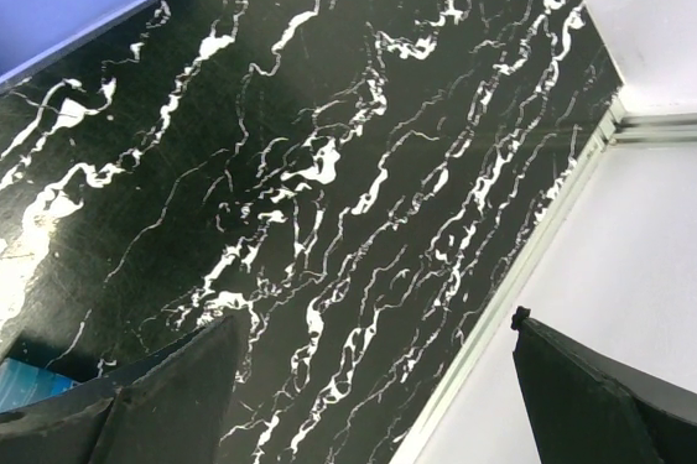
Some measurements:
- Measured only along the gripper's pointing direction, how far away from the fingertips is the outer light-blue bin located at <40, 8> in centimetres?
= 23.5
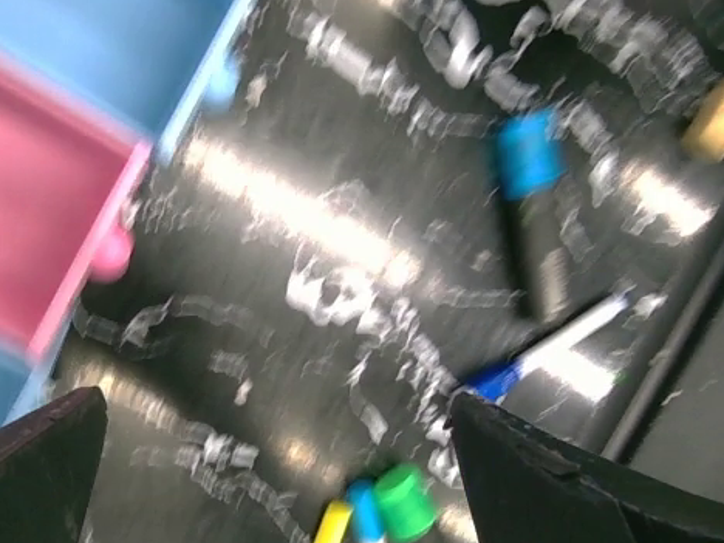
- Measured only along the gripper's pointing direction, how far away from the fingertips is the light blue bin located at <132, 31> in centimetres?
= 16.5
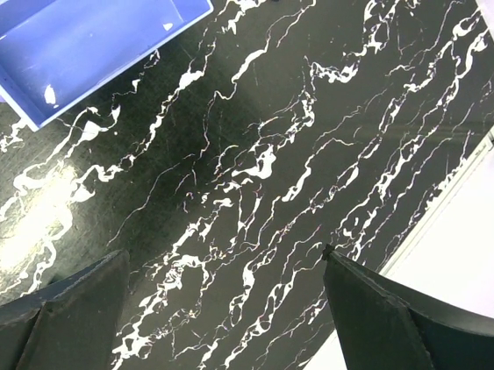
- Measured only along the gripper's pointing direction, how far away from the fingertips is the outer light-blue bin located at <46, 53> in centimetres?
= 21.7
